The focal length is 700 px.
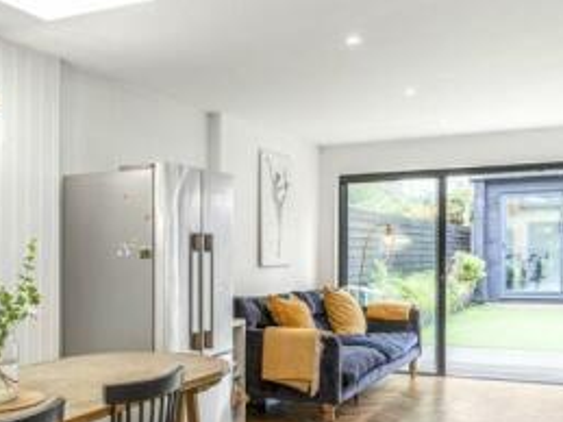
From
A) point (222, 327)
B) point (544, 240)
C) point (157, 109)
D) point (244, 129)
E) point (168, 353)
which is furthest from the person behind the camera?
point (544, 240)

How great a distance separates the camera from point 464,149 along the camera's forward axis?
24.2 ft

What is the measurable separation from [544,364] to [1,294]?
647cm

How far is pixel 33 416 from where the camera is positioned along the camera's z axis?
5.57 ft

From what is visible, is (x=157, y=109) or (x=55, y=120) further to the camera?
(x=157, y=109)

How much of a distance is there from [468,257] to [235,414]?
143 inches

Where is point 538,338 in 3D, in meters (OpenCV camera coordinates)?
(2.54, 1.30, 7.51)

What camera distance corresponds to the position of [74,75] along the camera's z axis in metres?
4.28

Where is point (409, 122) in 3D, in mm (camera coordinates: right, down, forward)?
(1101, -771, 6555)

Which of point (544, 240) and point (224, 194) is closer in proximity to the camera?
point (224, 194)

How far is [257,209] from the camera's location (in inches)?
252

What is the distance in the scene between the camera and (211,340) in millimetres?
4202

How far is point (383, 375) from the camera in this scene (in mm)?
6191

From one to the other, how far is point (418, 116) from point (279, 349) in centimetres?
238

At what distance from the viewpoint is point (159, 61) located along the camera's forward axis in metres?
4.25

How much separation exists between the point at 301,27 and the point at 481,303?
188 inches

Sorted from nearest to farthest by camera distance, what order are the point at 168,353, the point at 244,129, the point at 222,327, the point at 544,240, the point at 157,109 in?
1. the point at 168,353
2. the point at 222,327
3. the point at 157,109
4. the point at 244,129
5. the point at 544,240

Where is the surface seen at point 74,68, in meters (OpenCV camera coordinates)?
(-1.29, -0.88, 4.27)

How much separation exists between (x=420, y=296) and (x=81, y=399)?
5.70 m

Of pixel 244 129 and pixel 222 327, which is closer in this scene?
pixel 222 327

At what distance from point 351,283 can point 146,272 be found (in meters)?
4.38

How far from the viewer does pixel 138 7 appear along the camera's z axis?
3.26 metres

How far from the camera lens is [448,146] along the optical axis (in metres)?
7.44
